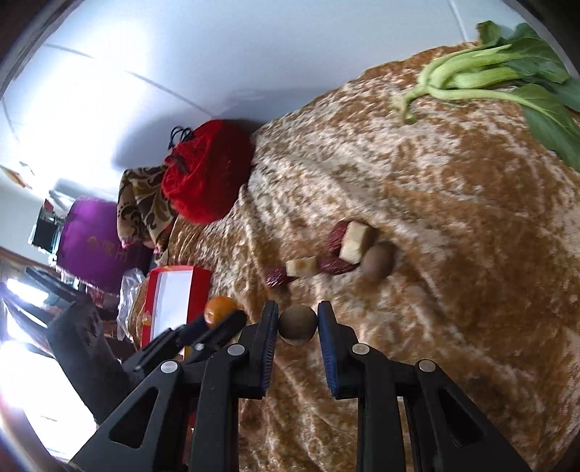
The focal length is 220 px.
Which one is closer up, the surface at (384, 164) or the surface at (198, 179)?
the surface at (384, 164)
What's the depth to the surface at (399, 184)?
15.4cm
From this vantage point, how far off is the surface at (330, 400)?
14.5cm
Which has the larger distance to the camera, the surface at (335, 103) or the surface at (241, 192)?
the surface at (241, 192)
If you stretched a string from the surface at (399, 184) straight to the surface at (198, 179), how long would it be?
24.4cm
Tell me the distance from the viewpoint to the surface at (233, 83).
24.6cm
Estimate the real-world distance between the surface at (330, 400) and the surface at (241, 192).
26.1cm
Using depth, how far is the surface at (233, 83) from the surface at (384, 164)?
24.5cm
